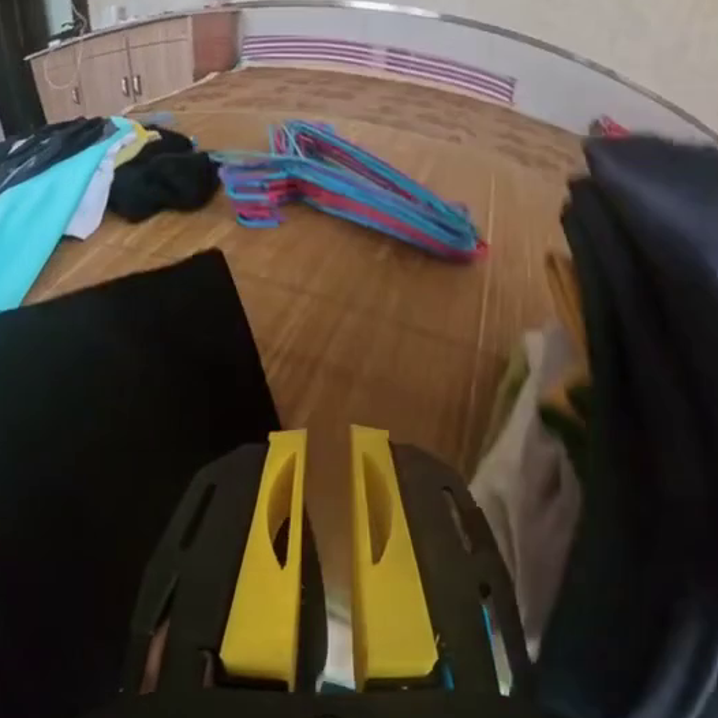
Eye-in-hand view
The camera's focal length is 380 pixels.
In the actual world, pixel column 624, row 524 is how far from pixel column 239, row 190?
about 60 centimetres

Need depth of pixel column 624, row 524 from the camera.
about 10 centimetres

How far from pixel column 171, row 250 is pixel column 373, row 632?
about 59 centimetres

